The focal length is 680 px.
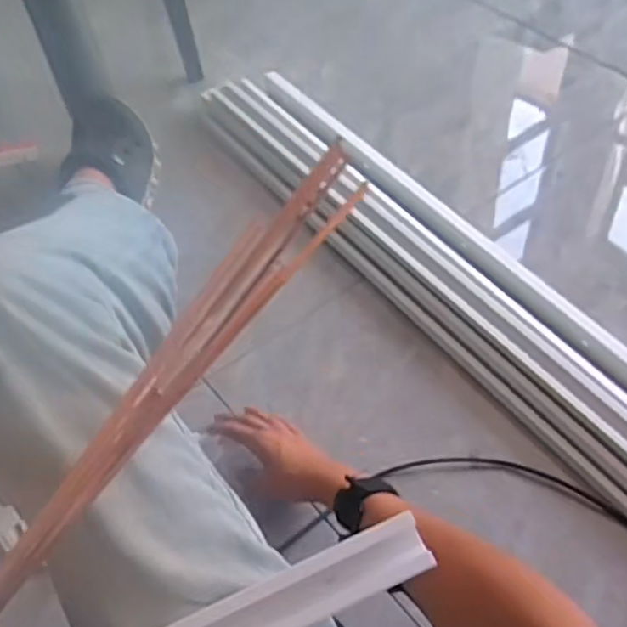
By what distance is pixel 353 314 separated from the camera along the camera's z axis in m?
0.825

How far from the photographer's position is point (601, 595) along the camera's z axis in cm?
57.6

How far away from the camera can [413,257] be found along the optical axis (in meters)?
0.825

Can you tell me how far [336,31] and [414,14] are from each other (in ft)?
0.460

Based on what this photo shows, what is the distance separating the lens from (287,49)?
1.214 meters

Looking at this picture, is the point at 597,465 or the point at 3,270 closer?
the point at 3,270

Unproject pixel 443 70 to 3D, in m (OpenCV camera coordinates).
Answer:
(0.205, -0.371, 1.165)

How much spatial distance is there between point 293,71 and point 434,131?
0.877ft

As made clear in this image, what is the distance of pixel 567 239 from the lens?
0.869 metres

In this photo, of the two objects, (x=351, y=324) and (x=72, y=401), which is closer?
(x=72, y=401)

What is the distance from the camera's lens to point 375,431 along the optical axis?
711 millimetres

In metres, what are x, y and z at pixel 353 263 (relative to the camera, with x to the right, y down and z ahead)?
(0.049, -0.054, 0.851)

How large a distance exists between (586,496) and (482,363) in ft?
0.577

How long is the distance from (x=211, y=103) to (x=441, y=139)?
0.343 m

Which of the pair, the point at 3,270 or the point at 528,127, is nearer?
the point at 3,270

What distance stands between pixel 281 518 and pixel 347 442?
0.109 m

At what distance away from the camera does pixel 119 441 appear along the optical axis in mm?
358

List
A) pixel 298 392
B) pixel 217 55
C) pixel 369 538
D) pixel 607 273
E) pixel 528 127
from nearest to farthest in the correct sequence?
pixel 369 538
pixel 298 392
pixel 607 273
pixel 528 127
pixel 217 55

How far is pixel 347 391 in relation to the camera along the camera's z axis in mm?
751

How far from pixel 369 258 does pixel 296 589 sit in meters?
0.532

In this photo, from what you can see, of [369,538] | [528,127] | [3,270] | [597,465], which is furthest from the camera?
[528,127]

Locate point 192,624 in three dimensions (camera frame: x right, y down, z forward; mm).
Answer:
(-68, 175, 358)

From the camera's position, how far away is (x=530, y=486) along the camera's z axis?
658 mm
